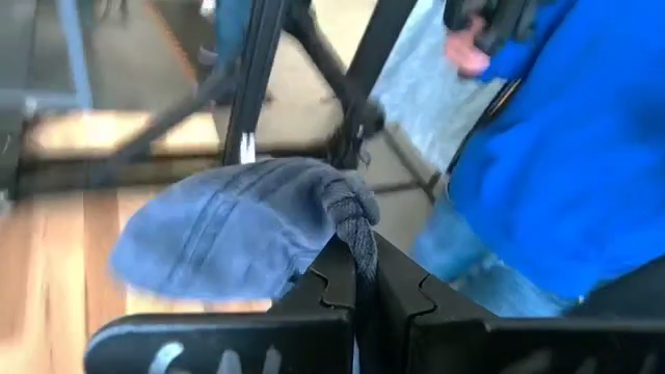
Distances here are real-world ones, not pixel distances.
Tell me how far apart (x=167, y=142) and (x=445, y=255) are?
2.022ft

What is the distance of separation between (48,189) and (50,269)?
0.397 feet

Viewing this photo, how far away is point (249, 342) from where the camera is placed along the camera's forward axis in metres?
0.035

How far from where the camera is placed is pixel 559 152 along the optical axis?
509 millimetres

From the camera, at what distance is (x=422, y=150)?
2.328 metres

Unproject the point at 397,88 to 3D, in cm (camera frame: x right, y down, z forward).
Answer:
(43.3, -70.1, 233.0)

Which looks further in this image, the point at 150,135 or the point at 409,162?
the point at 409,162

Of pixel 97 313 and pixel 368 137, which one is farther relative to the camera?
pixel 368 137

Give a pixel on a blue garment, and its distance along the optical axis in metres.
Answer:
(566, 156), 0.503 metres

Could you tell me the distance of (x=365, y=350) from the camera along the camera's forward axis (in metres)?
0.080

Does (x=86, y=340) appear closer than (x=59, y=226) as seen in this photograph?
Yes

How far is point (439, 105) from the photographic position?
6.907 ft

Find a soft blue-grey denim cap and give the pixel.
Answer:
[234, 229]

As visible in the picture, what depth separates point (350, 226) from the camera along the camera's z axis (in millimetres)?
91

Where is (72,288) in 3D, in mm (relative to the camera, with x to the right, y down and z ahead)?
(-337, 126, 427)

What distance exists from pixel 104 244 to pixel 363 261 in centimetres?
52.3

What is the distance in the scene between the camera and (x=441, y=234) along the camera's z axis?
746 mm

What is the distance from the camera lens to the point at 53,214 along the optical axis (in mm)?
480

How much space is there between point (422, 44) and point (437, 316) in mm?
2291
